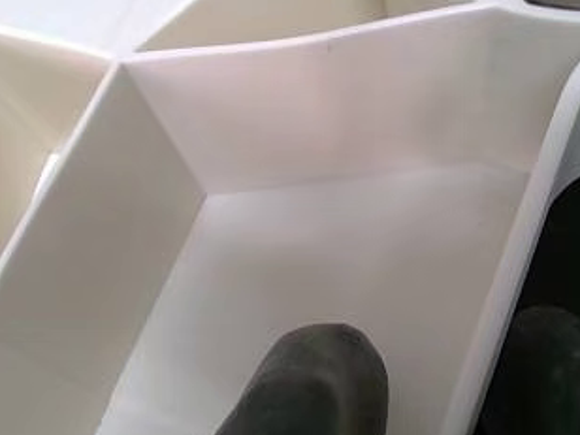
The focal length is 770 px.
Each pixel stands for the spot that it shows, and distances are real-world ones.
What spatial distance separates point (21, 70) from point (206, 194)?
0.037m

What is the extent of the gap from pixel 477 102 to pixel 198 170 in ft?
0.171

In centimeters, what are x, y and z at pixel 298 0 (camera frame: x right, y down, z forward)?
(0.1, -3.2, 11.8)

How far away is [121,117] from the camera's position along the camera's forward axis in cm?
11.9

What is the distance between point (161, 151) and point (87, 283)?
0.97 inches

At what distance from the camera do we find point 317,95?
10.7cm

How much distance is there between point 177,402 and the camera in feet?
0.425

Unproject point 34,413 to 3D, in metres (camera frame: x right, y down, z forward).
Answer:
(-0.038, 0.029, 0.115)

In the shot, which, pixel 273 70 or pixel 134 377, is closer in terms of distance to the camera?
pixel 273 70

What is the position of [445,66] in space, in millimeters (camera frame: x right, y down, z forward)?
(20, -20, 101)

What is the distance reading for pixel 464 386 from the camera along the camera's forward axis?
7.2cm

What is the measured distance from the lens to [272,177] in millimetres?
138

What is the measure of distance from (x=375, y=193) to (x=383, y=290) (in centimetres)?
1.8

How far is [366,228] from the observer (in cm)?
13.3

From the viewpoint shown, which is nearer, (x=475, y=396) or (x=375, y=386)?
(x=475, y=396)

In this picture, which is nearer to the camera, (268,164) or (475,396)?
(475,396)

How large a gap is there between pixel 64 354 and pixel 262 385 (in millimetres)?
53

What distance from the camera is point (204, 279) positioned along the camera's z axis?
0.138 m

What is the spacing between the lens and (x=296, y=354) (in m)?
0.085

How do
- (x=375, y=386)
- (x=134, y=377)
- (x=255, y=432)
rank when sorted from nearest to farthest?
(x=255, y=432) → (x=375, y=386) → (x=134, y=377)

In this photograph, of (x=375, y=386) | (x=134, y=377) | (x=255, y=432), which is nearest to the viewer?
(x=255, y=432)

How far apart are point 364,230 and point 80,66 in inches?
2.06

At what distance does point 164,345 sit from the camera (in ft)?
0.441
